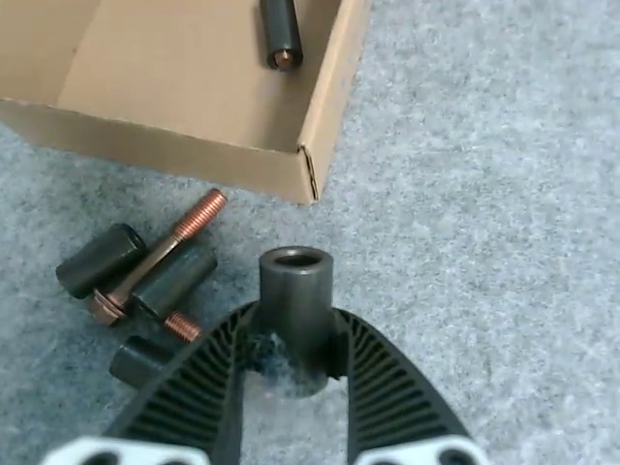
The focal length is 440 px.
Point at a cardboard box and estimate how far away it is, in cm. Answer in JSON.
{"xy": [160, 84], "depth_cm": 22.2}
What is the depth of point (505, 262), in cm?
19.0
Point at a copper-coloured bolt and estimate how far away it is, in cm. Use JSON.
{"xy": [107, 307], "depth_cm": 18.0}
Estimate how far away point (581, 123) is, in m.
0.21
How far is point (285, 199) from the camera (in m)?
0.20
